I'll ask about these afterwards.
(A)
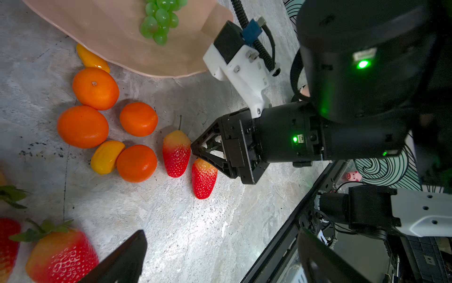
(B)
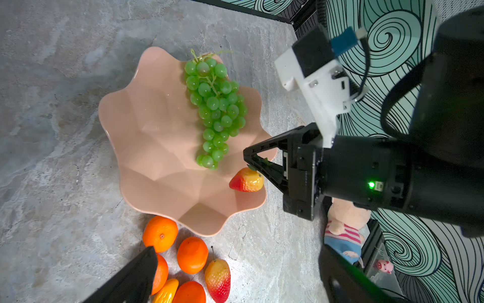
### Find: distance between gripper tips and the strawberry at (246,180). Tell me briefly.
13.0 cm.

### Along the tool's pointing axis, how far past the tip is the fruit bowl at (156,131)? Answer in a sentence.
I'd say 18.1 cm.

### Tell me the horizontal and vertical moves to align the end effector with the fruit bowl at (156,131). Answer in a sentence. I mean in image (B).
The offset is 11.8 cm left and 0.4 cm up.

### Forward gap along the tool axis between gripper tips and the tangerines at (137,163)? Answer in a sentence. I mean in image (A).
I'd say 9.1 cm.

